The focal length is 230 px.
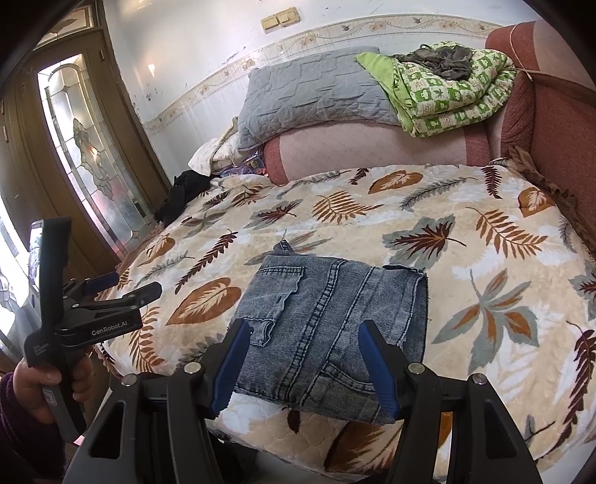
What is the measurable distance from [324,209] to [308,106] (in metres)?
0.379

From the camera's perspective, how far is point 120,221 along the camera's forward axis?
3.283ft

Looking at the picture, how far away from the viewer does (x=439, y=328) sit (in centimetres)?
23.3

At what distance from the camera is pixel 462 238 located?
32.5 cm

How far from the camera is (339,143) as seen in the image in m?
0.660

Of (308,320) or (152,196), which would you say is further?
(152,196)

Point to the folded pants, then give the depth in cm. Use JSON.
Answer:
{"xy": [332, 320], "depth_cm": 24.4}

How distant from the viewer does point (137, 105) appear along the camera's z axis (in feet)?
3.008

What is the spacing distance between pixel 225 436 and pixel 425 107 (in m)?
0.812

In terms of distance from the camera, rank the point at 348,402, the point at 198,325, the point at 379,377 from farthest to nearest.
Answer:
the point at 198,325 > the point at 348,402 > the point at 379,377

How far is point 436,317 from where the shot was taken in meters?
0.247

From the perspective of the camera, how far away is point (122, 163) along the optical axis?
3.119 ft

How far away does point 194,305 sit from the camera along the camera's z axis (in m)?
0.398

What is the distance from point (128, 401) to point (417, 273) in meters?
0.288

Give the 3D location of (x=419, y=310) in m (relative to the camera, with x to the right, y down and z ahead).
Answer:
(0.140, 0.056, 0.242)

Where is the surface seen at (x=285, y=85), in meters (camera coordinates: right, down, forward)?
(-0.059, -0.639, 0.642)

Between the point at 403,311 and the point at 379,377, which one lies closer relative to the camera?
the point at 379,377

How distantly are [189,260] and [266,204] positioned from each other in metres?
0.280
